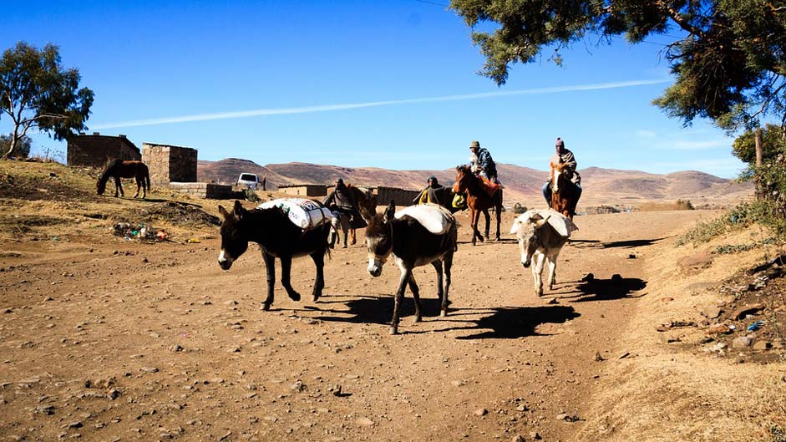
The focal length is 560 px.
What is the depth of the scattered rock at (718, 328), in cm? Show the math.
Opposite edges: (707, 329), (732, 328)
True span ~ 30.2 cm
Span in pixels = sqrt((732 - 707)**2 + (329 - 328)**2) = 25 px
Distance = focal length * true span / span in pixels = 560 * 30.2 / 25 = 676.5 cm
